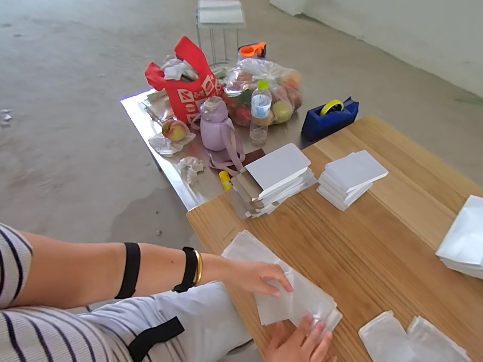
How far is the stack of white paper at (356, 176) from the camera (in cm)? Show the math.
Edges: (324, 197), (373, 156)
Actual size ≈ 17.0 cm
Size in pixels = √((373 - 324)² + (197 - 156)²) = 64 px
Focal length ≈ 230 px
Distance = focal length × actual size / size in pixels = 230 × 17.0 / 64 = 61.1 cm
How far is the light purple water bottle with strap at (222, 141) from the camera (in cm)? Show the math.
Edges: (208, 98), (233, 176)
Actual size ≈ 27.6 cm
Size in pixels = √((233 - 208)² + (176 - 98)²) = 82 px
Distance = focal length × actual size / size in pixels = 230 × 27.6 / 82 = 77.4 cm
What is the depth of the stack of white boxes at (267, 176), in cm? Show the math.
Edges: (232, 207), (307, 157)
Actual size ≈ 24.4 cm
Size in pixels = √((307 - 232)² + (207 - 157)²) = 90 px
Distance = focal length × actual size / size in pixels = 230 × 24.4 / 90 = 62.4 cm
